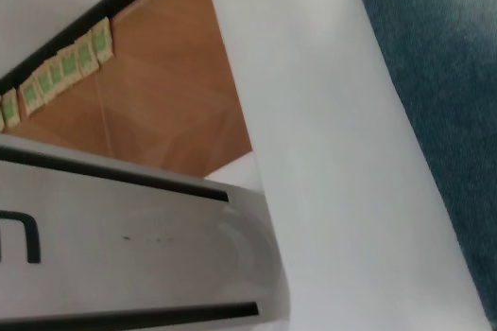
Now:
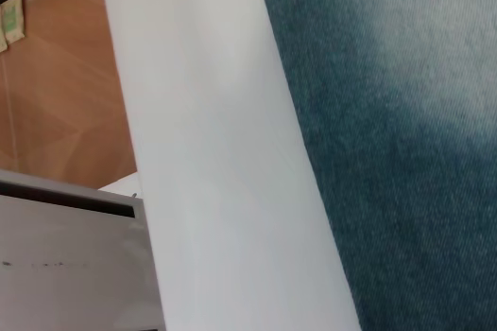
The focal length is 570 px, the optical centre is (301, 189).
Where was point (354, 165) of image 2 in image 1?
[439, 93]
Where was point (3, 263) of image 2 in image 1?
[123, 237]
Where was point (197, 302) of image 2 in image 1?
[306, 229]
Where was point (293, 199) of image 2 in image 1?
[385, 131]
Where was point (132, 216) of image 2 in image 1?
[226, 200]
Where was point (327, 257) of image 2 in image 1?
[419, 177]
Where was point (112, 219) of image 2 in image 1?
[210, 203]
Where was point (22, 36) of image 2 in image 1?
[111, 55]
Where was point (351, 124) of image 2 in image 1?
[433, 58]
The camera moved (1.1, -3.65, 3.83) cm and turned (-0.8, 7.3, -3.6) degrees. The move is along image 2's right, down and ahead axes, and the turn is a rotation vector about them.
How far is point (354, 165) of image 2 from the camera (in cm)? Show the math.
Same point in image 1: (439, 93)
Lens distortion: small
Without the rotation = (439, 93) rotated by (0.8, -7.3, 3.6) degrees = (370, 94)
Parallax in y = 94 − 165 = -71 px
Pixels from centre = 94 − 189 = -95 px
Depth = (focal length × move down − pixels from centre × move ahead) ÷ parallax = (570 × (-3.65) − (-95) × 3.83) ÷ (-71) = (-2080.5 − (-363.85)) ÷ (-71) = -1716.65 ÷ (-71) = 24.2 cm
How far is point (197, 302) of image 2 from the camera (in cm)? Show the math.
Same point in image 1: (306, 229)
Lens distortion: small
Without the rotation = (306, 229) rotated by (0.8, -7.3, 3.6) degrees = (231, 219)
Parallax in y = 219 − 302 = -83 px
Pixels from centre = 219 − 189 = 30 px
Depth = (focal length × move down − pixels from centre × move ahead) ÷ parallax = (570 × (-3.65) − 30 × 3.83) ÷ (-83) = (-2080.5 − 114.9) ÷ (-83) = -2195.4 ÷ (-83) = 26.5 cm
